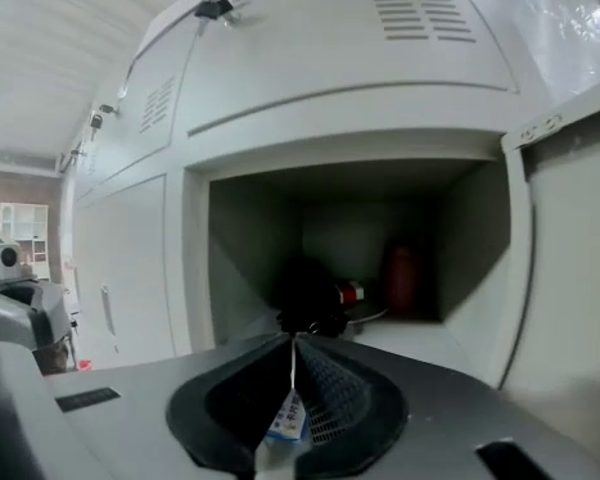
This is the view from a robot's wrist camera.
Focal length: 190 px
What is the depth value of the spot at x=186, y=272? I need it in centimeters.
16.5 cm
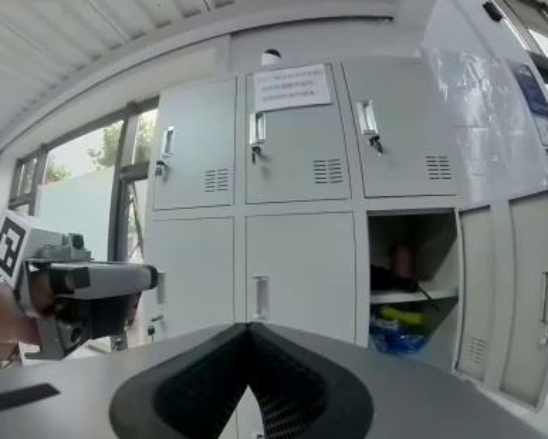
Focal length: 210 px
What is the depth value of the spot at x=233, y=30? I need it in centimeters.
114.4 cm
